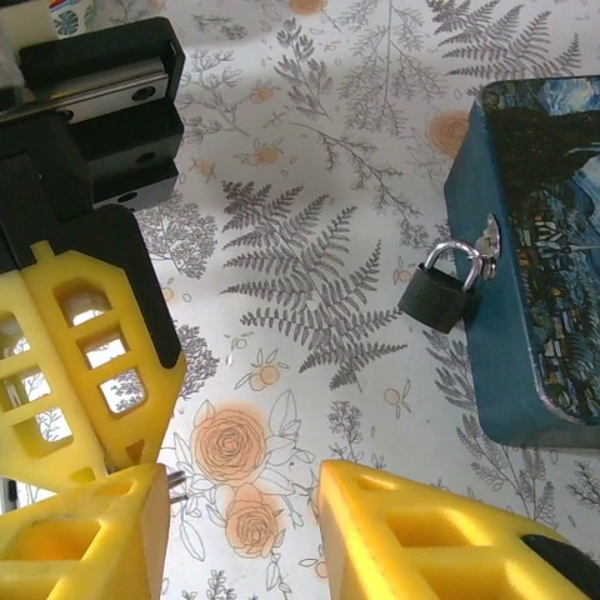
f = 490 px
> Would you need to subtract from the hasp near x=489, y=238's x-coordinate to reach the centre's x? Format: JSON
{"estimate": "yes"}
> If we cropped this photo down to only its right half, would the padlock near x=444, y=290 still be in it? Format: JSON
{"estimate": "yes"}
